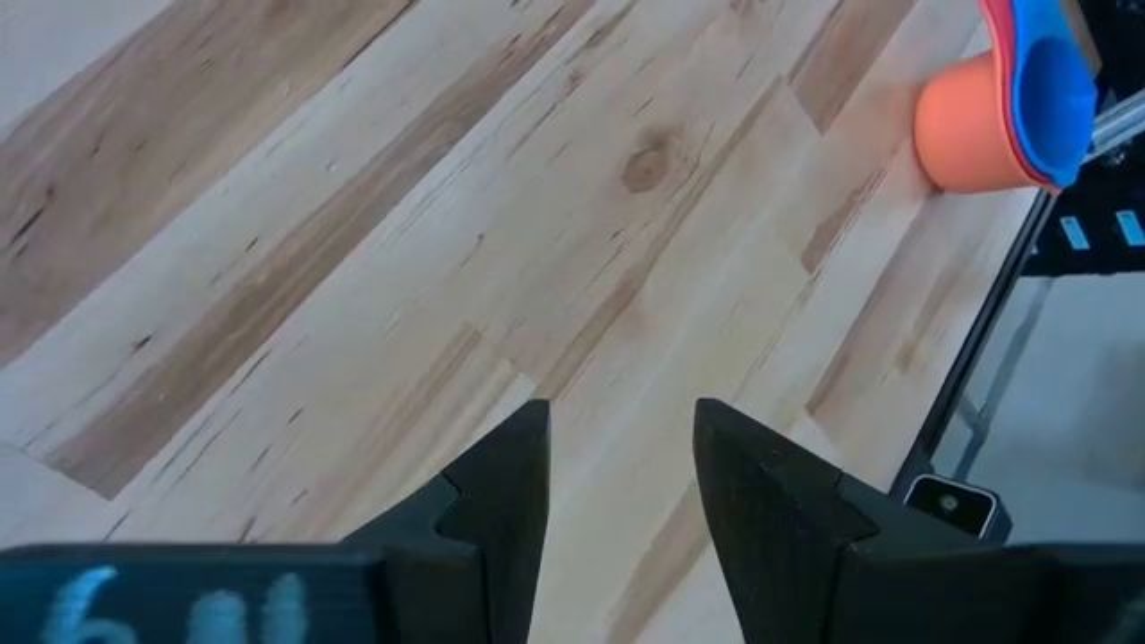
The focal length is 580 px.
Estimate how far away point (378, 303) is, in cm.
20.8
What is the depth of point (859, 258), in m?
0.34
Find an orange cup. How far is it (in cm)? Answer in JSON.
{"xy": [968, 160], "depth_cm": 33.4}
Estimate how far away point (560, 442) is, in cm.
24.5
